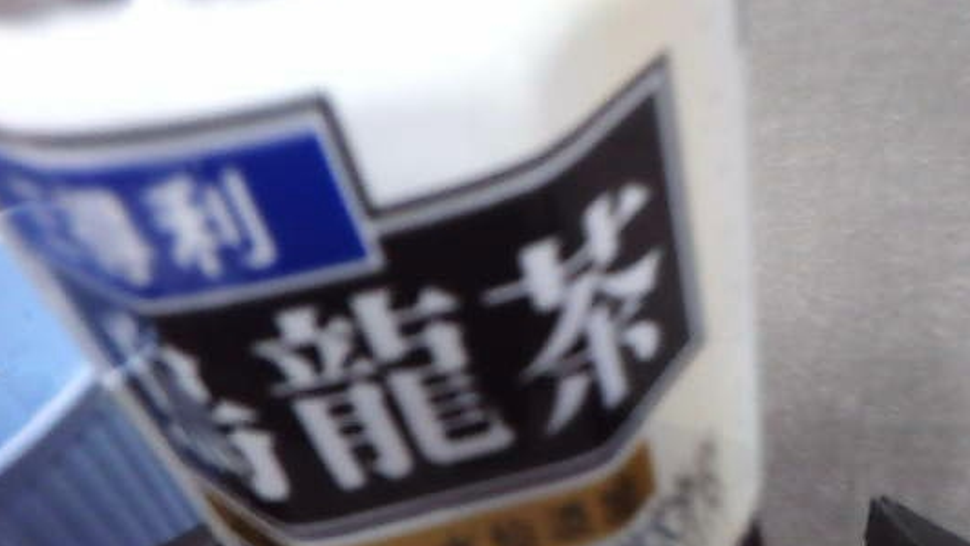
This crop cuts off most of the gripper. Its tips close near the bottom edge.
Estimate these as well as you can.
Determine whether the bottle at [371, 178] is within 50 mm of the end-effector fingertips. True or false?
False.
